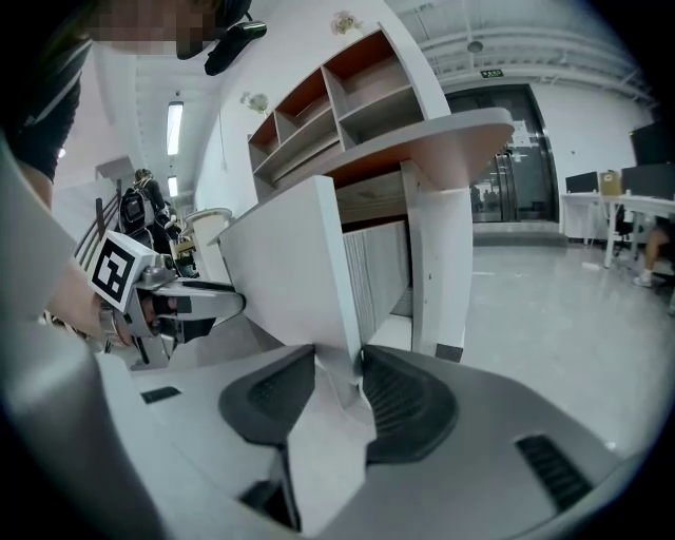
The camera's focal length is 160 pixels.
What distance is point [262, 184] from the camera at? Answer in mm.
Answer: 471
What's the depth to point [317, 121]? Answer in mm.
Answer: 241
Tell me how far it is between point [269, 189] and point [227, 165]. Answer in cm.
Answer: 69.5
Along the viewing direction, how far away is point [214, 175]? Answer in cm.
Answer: 100.4
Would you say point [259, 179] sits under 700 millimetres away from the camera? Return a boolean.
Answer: true
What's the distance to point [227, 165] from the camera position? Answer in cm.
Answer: 79.2
